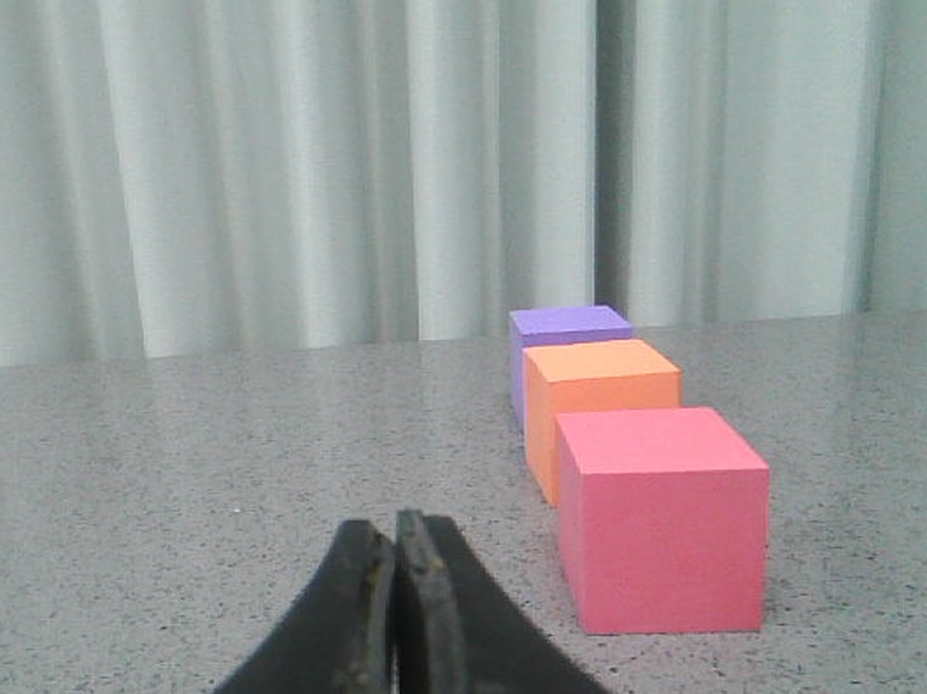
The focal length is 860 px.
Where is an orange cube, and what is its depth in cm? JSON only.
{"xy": [614, 374], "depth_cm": 37.9}
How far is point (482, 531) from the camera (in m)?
0.374
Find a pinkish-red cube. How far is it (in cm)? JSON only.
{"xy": [661, 488], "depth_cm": 27.9}
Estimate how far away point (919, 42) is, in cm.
66.5
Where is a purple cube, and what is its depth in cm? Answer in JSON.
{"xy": [540, 326], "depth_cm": 48.1}
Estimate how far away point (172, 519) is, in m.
0.407
